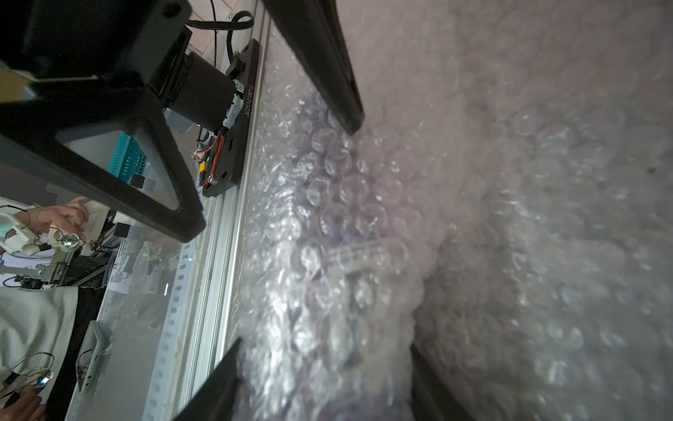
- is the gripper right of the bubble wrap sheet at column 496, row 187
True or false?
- False
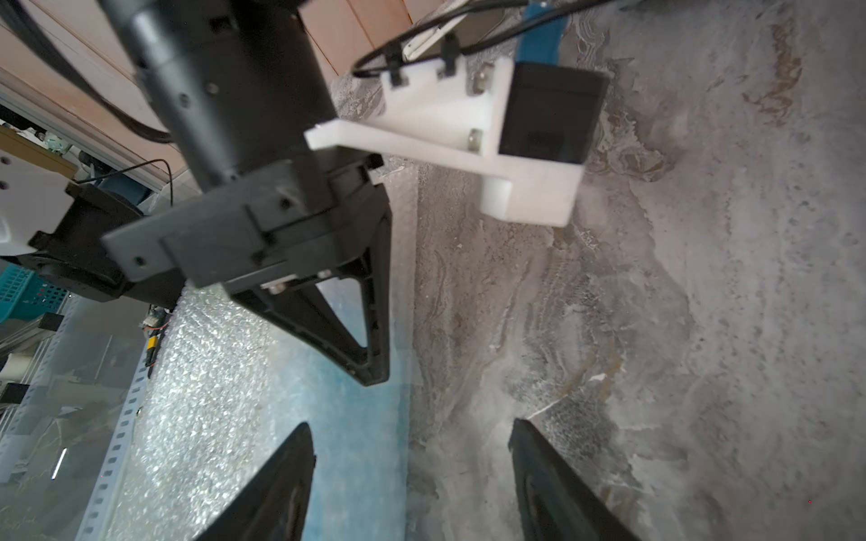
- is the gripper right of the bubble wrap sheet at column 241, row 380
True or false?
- True
